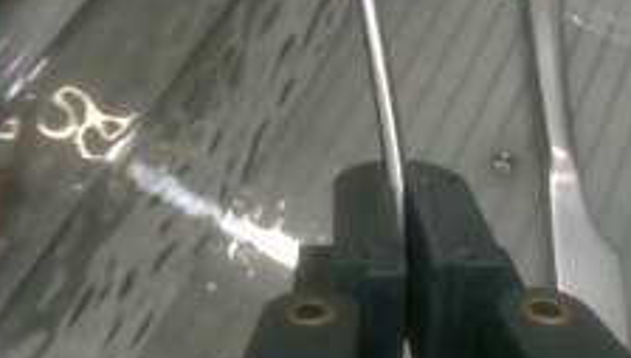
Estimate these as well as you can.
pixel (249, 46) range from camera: 21.9cm.
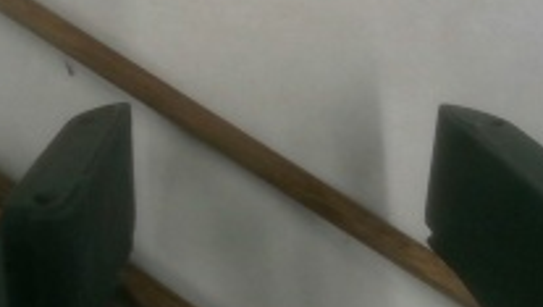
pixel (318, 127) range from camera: 12.3cm.
